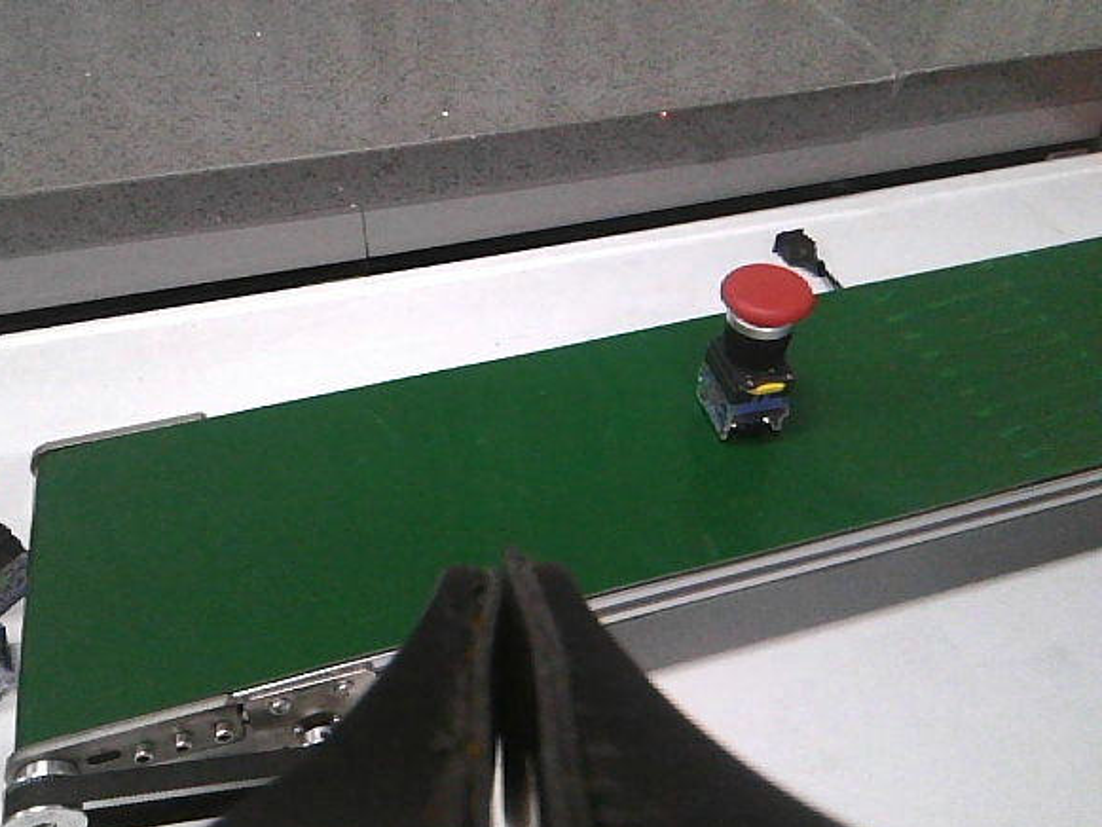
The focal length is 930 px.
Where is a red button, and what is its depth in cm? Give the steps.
Position in the image: (767, 294)
Edges: (723, 295), (814, 295)
Size in the image = 814 - 723 = 91 px
Real size ≈ 3.7 cm
Distance from the camera = focal length * real size / size in the image = 930 * 3.7 / 91 = 37.8 cm
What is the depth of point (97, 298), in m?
0.609
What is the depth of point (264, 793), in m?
0.065
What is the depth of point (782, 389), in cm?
41.5
